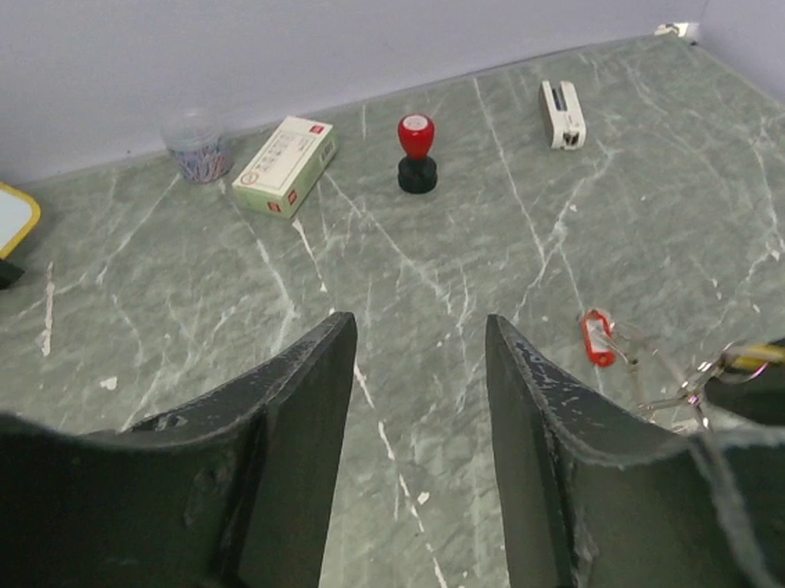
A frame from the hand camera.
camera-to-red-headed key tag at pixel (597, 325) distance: 454 millimetres
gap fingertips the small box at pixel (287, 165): 426 millimetres
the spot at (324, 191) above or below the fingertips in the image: above
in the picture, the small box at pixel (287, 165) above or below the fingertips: above
